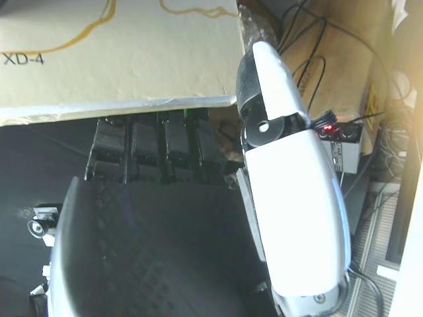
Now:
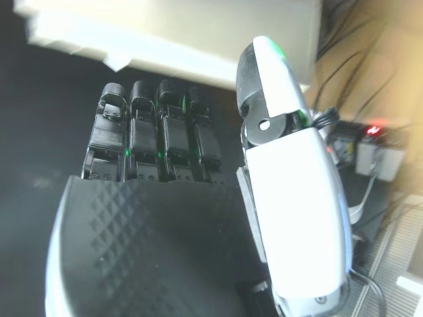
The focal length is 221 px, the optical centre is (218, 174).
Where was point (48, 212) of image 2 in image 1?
[11, 246]
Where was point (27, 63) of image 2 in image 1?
out of view
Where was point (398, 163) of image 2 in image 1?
[357, 155]
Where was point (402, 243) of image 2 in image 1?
[386, 231]
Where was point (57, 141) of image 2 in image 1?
[13, 171]
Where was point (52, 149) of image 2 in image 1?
[9, 180]
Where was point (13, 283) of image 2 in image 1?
out of view
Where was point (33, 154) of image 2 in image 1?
out of view
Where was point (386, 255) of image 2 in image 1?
[374, 244]
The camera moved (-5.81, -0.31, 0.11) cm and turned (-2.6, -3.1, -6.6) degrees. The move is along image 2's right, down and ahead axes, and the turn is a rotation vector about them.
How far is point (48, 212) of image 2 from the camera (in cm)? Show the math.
Match in image 1: (11, 246)
Lens distortion: too large to triangulate
Depth ≈ 53.2 cm
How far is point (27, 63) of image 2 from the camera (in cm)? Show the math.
Match in image 1: out of view, so can't triangulate
Depth ≈ 45.2 cm
